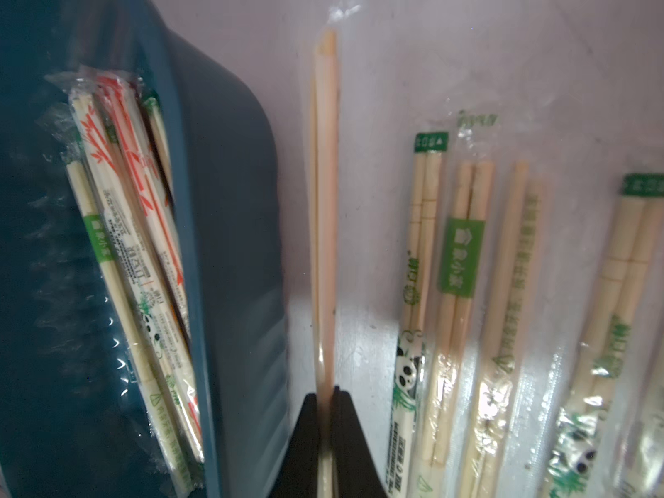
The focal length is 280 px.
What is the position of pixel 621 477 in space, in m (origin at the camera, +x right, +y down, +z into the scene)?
(0.101, 0.074, 0.097)

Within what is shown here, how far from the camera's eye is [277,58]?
0.390 feet

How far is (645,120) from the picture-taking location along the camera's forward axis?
0.268ft

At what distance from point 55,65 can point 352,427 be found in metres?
0.186

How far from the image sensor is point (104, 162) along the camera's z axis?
142 millimetres

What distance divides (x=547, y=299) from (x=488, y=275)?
2.0 cm

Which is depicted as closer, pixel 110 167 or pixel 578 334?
pixel 578 334

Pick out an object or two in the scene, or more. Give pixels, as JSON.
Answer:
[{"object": "storage box", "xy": [224, 215]}]

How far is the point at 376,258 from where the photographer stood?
4.66 inches

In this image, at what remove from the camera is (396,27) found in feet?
0.335

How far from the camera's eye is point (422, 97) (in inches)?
4.05

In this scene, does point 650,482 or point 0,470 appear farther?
point 0,470

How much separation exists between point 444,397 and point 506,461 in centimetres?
3.2

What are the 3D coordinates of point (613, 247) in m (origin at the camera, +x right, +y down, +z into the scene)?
(0.089, 0.000, 0.089)

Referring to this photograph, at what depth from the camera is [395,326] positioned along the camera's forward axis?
0.121 meters

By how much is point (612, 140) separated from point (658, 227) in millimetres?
28

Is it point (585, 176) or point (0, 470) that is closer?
point (585, 176)

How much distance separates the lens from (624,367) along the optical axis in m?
0.093
